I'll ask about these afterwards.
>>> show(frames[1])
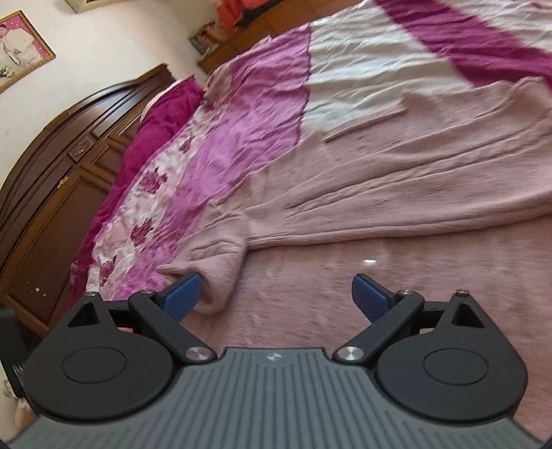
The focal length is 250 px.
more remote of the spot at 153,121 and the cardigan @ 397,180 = The spot at 153,121
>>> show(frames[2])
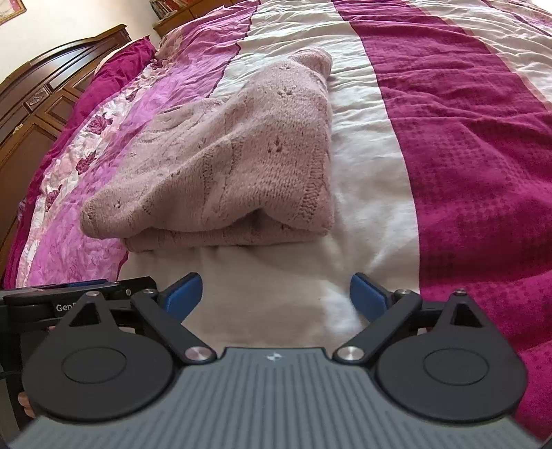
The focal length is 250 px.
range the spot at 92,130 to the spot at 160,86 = 31.1 cm
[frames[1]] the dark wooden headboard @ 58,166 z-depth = 92.1 cm
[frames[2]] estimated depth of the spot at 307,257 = 16.5 cm
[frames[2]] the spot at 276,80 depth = 18.1 cm
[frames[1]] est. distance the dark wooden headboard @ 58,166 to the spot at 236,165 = 107.8 cm
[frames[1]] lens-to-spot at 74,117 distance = 102.3 cm
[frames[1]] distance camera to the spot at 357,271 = 19.5 cm
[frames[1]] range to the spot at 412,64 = 32.3 cm
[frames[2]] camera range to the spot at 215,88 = 45.2 cm
